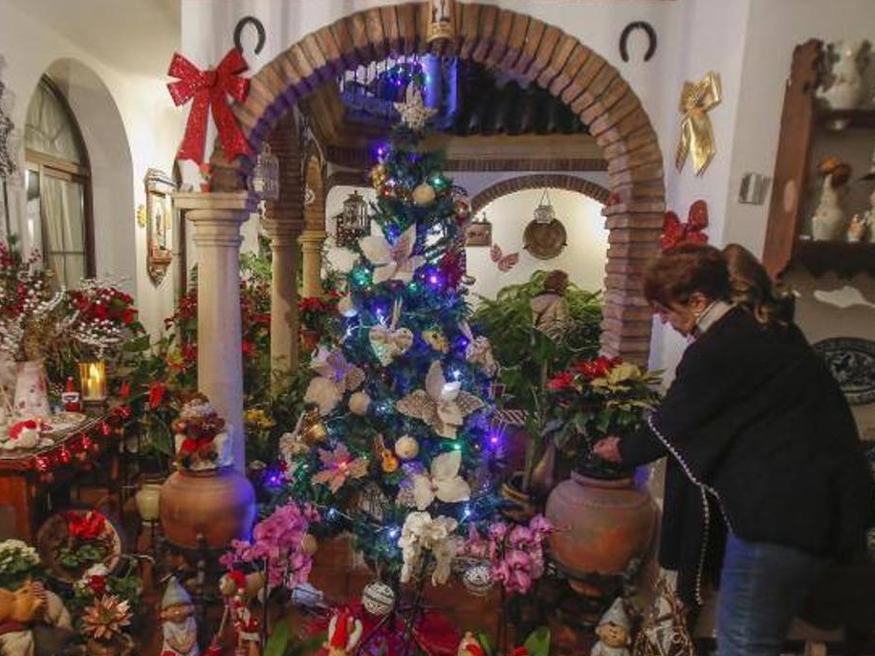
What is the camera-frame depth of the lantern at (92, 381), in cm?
381.8
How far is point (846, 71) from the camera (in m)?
2.45
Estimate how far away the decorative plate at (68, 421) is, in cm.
350.8
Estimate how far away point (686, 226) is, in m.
2.94
